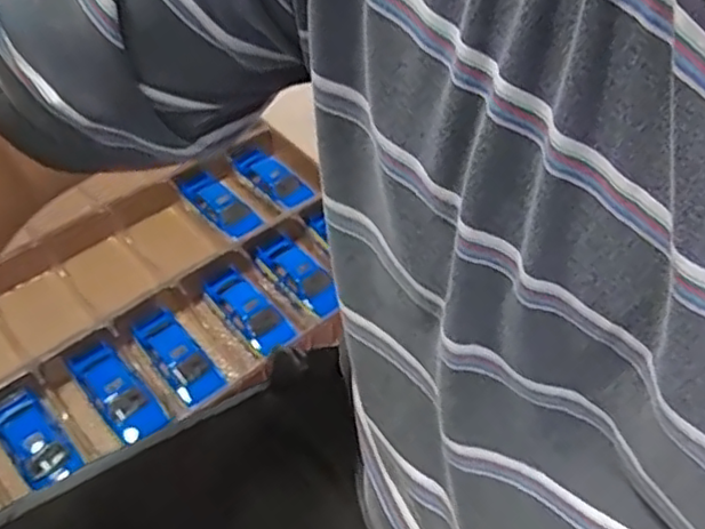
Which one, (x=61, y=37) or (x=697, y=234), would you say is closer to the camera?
(x=697, y=234)

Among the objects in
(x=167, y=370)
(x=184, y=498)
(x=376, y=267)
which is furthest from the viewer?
(x=167, y=370)

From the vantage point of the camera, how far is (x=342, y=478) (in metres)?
0.471

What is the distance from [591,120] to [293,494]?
33.8cm

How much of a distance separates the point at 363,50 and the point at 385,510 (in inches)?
9.94

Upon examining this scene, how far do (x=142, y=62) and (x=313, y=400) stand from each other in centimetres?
27.6

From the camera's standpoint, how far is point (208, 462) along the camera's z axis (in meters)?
0.480

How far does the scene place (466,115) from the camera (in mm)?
236

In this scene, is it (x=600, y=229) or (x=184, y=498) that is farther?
(x=184, y=498)

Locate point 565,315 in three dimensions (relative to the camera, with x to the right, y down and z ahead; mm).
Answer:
(77, 19, 253)

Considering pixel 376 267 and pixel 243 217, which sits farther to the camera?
pixel 243 217

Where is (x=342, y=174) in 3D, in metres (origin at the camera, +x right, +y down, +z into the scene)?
(-0.004, -0.037, 0.290)

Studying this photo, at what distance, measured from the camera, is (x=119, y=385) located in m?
0.713

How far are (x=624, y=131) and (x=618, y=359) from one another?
0.292 feet

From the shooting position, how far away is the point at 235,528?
0.456m

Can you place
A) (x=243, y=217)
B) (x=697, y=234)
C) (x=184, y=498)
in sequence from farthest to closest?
(x=243, y=217) → (x=184, y=498) → (x=697, y=234)

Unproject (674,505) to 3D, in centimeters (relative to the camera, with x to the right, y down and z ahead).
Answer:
(11.9, 8.9, 25.9)

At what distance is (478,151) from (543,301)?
6.0cm

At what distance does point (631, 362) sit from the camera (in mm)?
251

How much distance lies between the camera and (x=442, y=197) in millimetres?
258

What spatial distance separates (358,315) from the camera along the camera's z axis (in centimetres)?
34.1

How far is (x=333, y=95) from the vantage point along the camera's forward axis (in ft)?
0.895

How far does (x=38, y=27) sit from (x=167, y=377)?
499mm
